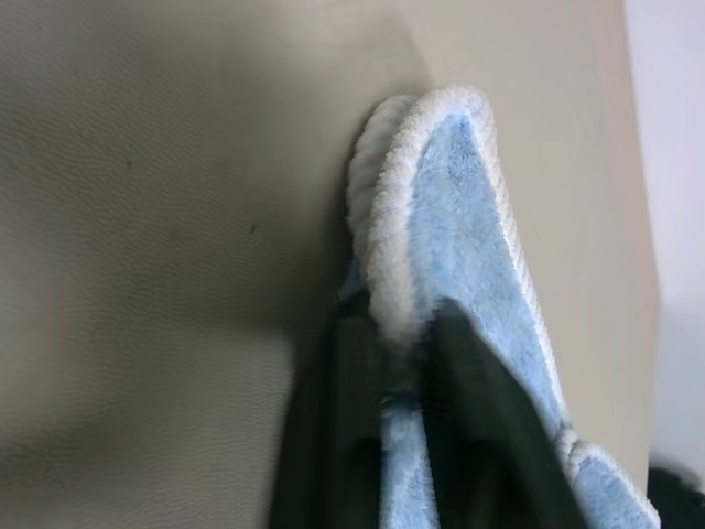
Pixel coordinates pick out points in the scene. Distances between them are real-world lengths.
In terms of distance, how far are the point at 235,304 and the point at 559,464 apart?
0.061m

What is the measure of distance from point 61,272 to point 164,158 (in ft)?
0.081

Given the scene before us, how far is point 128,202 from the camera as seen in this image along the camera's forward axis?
7.0cm

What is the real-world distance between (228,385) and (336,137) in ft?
0.196

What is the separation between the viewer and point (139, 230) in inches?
2.83

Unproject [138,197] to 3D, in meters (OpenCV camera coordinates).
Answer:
(-0.035, -0.011, 0.071)

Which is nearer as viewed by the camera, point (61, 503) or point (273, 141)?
point (61, 503)

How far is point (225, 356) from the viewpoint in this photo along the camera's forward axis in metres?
0.083

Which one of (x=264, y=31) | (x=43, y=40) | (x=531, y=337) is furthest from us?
(x=531, y=337)

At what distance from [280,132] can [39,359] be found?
5.9 cm

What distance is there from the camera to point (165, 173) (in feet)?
0.244

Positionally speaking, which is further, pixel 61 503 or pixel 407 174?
pixel 407 174

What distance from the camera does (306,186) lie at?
96 mm

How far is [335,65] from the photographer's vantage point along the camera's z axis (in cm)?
10.4

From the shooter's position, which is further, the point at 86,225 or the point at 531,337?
the point at 531,337

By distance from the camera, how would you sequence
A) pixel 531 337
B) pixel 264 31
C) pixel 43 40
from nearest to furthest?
pixel 43 40 → pixel 264 31 → pixel 531 337

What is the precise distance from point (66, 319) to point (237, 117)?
4.7 cm

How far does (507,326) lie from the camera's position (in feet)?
0.506

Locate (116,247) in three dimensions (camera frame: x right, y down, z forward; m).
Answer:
(-0.038, -0.003, 0.070)

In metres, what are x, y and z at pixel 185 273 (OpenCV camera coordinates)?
(-0.030, 0.001, 0.078)

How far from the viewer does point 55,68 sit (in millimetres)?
62

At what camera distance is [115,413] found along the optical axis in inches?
2.79

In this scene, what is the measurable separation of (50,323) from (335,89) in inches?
2.98
